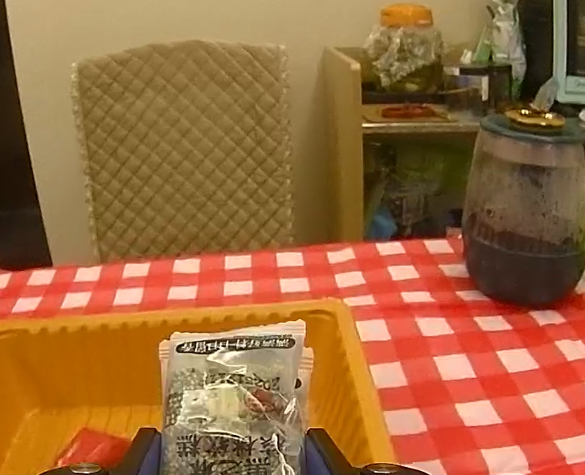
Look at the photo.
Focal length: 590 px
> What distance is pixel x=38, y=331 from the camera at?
~0.408 meters
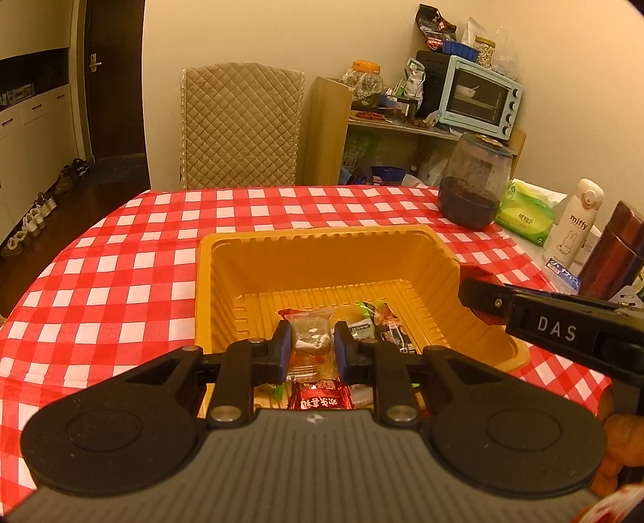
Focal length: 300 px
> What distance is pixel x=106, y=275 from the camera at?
~0.312 meters
